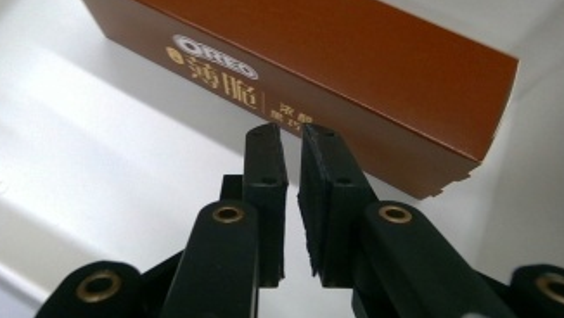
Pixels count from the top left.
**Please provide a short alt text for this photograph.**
A black two-fingered gripper is positioned in front of a brown Oreo box on a white surface.

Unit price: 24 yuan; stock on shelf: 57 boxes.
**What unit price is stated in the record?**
The stated unit price is 24 yuan.

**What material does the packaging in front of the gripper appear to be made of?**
Thin cardboard

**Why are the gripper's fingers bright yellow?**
The gripper's fingers are not bright yellow; they are black.

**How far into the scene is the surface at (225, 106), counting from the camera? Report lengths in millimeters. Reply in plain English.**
The surface at (225, 106) sits 188mm from the camera.

